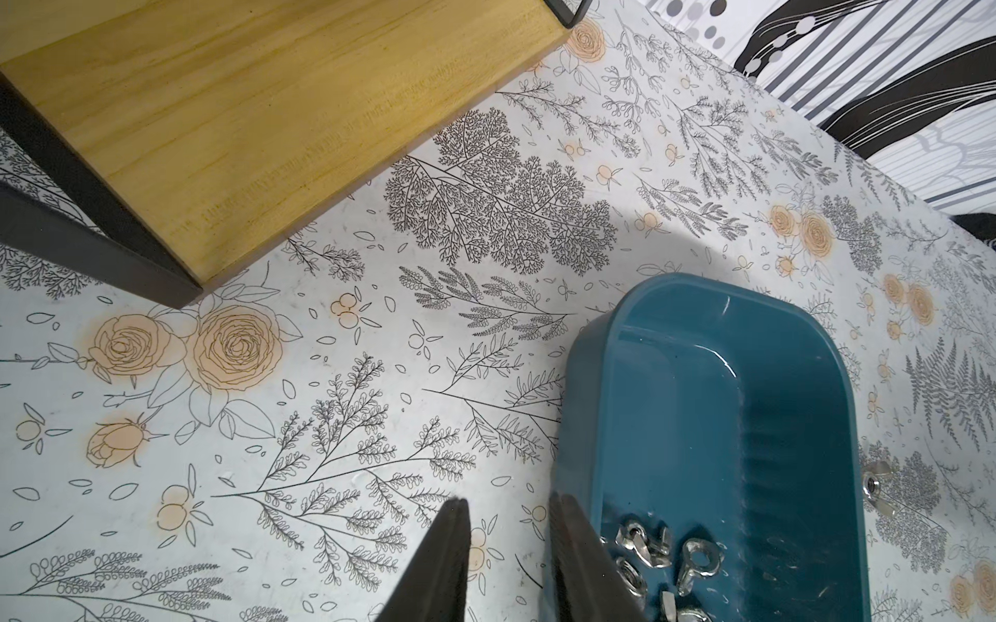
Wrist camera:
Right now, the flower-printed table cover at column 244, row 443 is 13.8 cm from the gripper tips.
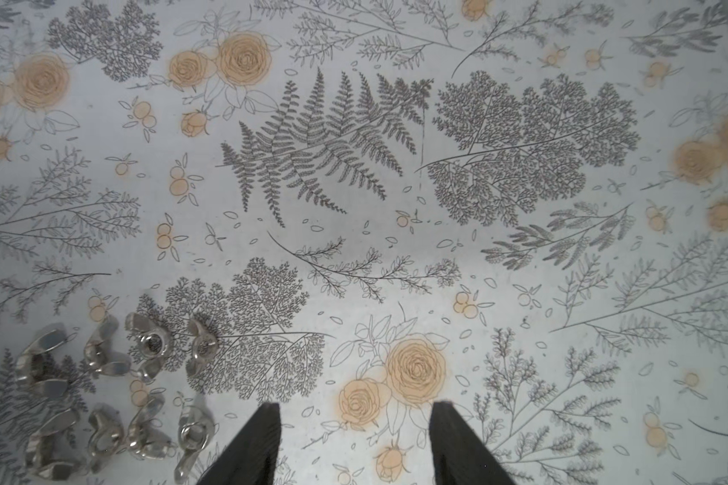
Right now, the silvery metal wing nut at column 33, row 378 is 21.0 cm from the gripper tips.
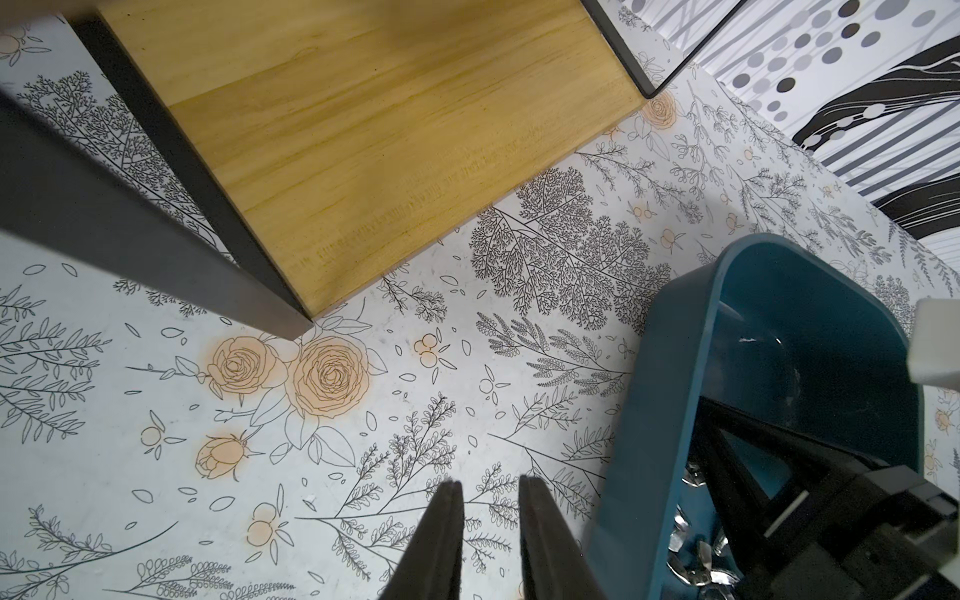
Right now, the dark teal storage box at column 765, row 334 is 27.1 cm from the gripper tips.
